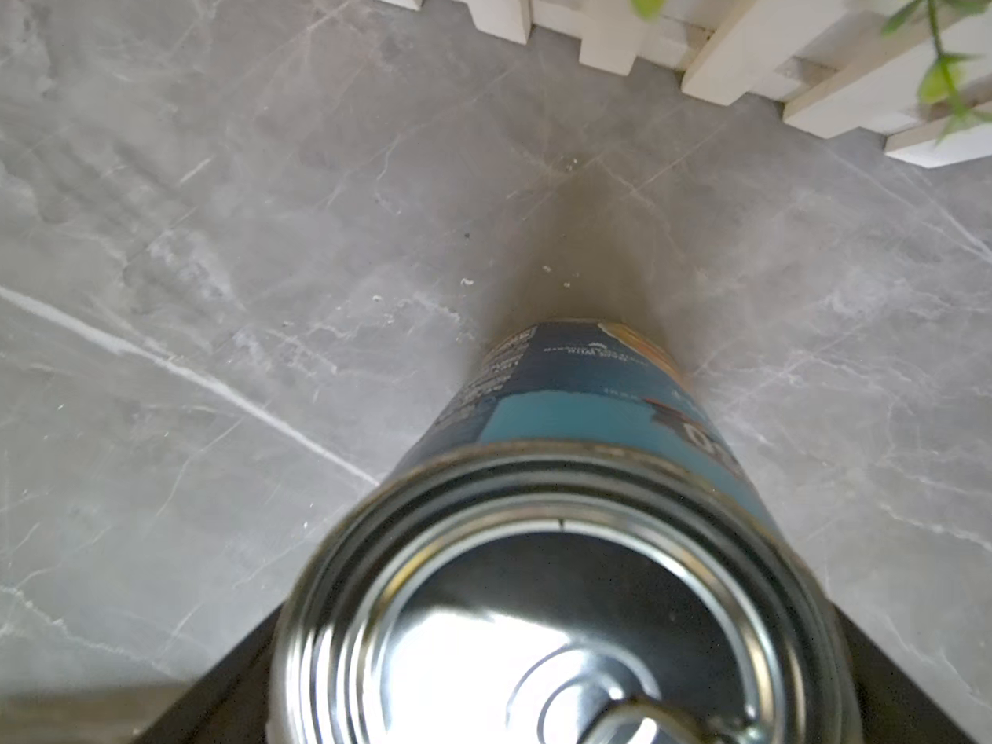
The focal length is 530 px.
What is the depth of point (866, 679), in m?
0.07
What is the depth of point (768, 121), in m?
0.19
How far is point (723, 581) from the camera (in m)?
0.07
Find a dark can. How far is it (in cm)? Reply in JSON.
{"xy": [561, 618], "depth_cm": 6.9}
